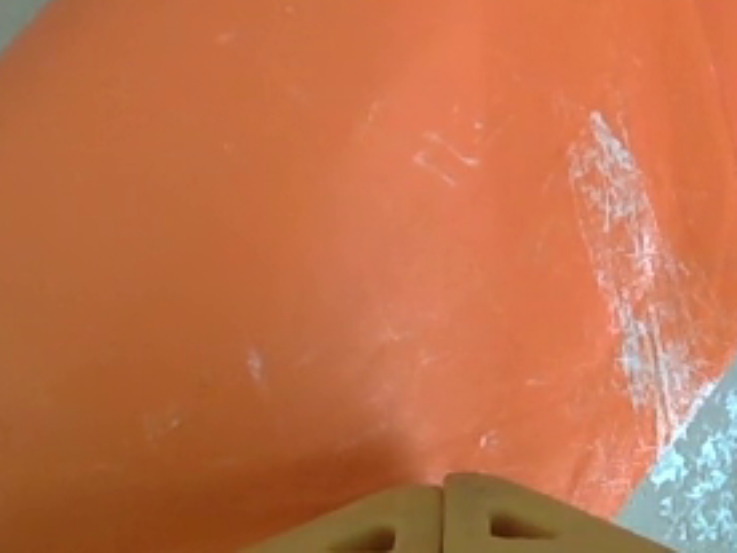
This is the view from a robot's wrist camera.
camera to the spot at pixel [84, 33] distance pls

9.4 centimetres

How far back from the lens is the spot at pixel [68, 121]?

9.1 centimetres

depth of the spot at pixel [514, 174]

10.0 centimetres

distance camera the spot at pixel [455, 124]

9.8 centimetres

